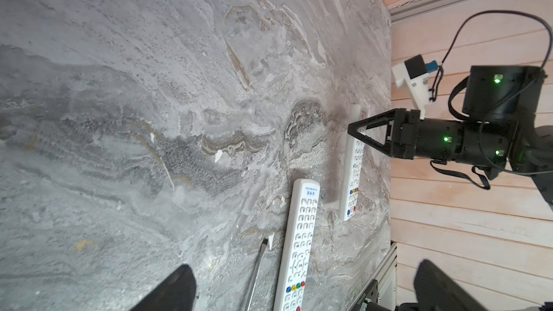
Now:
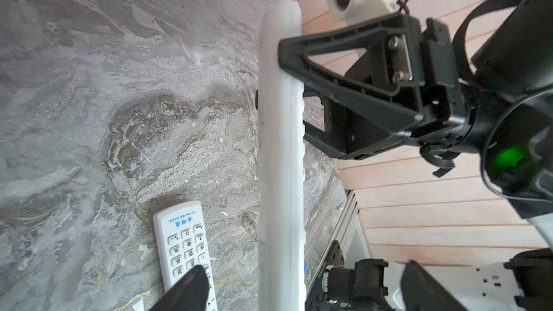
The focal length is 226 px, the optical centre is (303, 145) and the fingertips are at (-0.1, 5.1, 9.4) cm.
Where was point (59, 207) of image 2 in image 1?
[262, 148]
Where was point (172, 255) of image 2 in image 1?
[300, 213]
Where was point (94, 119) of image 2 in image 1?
[287, 103]
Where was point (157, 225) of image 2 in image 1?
[299, 187]
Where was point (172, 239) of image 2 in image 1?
[303, 201]
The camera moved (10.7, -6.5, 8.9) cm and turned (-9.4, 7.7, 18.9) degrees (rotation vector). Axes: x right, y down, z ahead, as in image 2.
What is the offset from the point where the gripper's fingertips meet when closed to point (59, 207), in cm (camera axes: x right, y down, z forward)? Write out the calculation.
In image 1: (262, 148)
Lens distortion: small
Without the rotation = (262, 148) rotated by (9.4, -7.7, -18.9) degrees = (227, 130)
Shift in x = 227 − 59 = 168 px
Pixels from centre = 227 − 303 = -76 px
Depth = (focal length × move right − pixels from centre × move ahead) ÷ shift = (226 × 10.7 − (-76) × 8.9) ÷ 168 = (2418.2 − (-676.4)) ÷ 168 = 3094.6 ÷ 168 = 18.4 cm
Right of the camera ≈ -20.0 cm
Down from the camera ≈ 4.7 cm
Offset = (right, down, depth) − fingertips = (-20.0, 4.7, 18.4) − (-0.1, 5.1, 9.4) = (-19.9, -0.4, 9.0) cm
Would the fingertips close on that exact spot? no
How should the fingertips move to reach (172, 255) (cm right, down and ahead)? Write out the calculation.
In image 1: (300, 213)
Lens distortion: small
Without the rotation = (300, 213) rotated by (9.4, -7.7, -18.9) degrees = (286, 177)
Shift in x = 286 − 172 = 114 px
Pixels from centre = 286 − 303 = -17 px
Depth = (focal length × move right − pixels from centre × move ahead) ÷ shift = (226 × 10.7 − (-17) × 8.9) ÷ 114 = (2418.2 − (-151.3)) ÷ 114 = 2569.5 ÷ 114 = 22.5 cm
Right of the camera ≈ -13.1 cm
Down from the camera ≈ 10.2 cm
Offset = (right, down, depth) − fingertips = (-13.1, 10.2, 22.5) − (-0.1, 5.1, 9.4) = (-13.0, 5.1, 13.1) cm
Would the fingertips close on that exact spot? no
